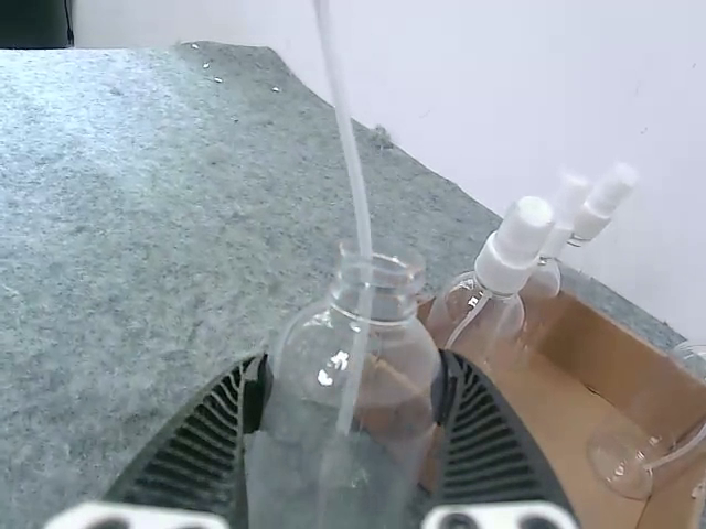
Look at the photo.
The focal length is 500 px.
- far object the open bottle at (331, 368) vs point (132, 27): Point (132, 27).
